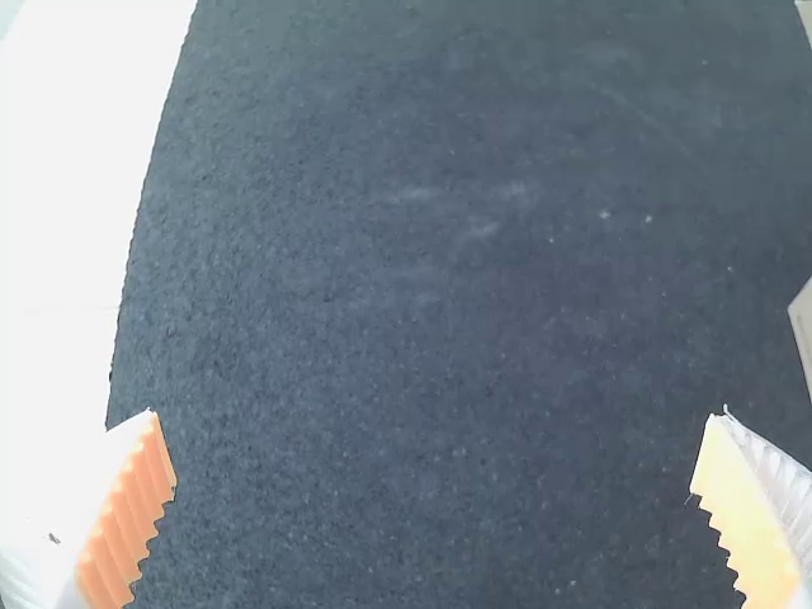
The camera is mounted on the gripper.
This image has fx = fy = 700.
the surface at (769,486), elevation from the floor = 0.230m
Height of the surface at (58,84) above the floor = 0.000m
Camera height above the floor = 0.335m
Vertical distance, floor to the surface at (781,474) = 0.228m
